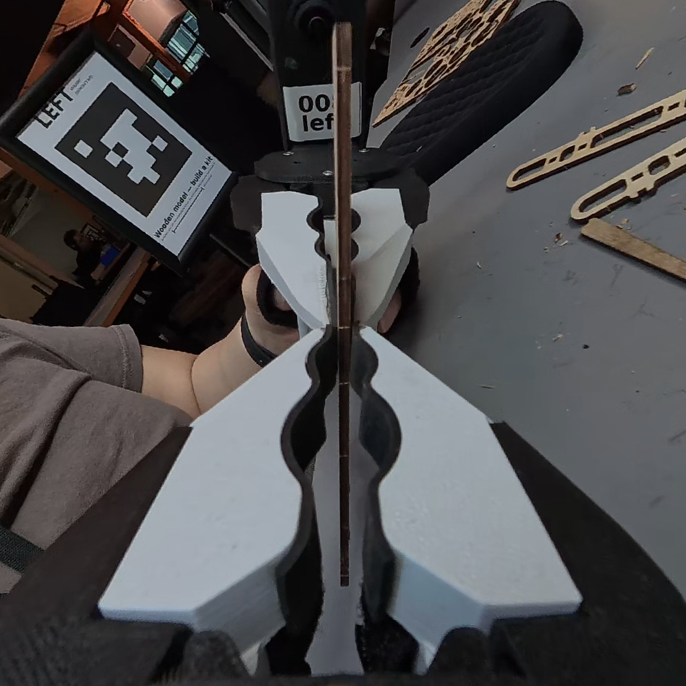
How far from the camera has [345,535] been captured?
0.551 ft

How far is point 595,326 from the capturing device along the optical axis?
0.606ft

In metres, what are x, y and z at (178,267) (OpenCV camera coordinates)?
(-0.274, -0.119, 0.832)

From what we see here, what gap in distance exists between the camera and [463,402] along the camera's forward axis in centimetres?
10.0

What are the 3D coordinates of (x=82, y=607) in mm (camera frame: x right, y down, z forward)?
(-34, 35, 63)

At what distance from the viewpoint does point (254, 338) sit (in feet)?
1.007

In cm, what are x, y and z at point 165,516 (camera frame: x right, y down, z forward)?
(-2.7, 2.7, 7.5)

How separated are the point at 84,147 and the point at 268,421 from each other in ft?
2.715

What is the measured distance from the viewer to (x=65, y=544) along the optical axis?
0.233ft

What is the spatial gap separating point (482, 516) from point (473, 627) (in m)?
0.017

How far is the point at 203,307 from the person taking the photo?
3.910 m

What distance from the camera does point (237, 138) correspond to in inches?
51.23

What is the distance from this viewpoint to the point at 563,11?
343mm

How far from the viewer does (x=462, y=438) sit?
0.297ft
